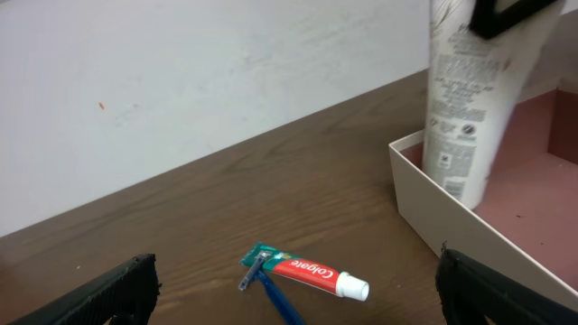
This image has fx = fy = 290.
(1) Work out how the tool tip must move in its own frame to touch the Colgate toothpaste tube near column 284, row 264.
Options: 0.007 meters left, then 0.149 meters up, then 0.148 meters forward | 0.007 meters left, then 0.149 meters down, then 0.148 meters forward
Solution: 0.007 meters left, then 0.149 meters down, then 0.148 meters forward
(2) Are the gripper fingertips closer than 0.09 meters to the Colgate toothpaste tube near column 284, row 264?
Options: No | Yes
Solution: No
